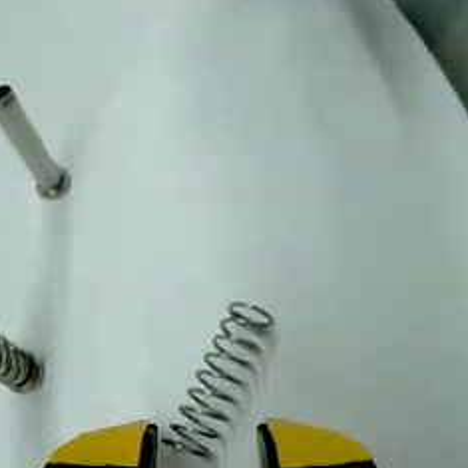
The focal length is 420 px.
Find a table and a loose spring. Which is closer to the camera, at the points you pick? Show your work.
Table: at (343, 142), depth ~ 18.0 cm
Loose spring: at (222, 373), depth ~ 13.5 cm
Comparison: 13.5 < 18.0
Answer: loose spring
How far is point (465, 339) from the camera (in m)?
0.127
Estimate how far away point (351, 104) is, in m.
0.193
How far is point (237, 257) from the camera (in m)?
0.158
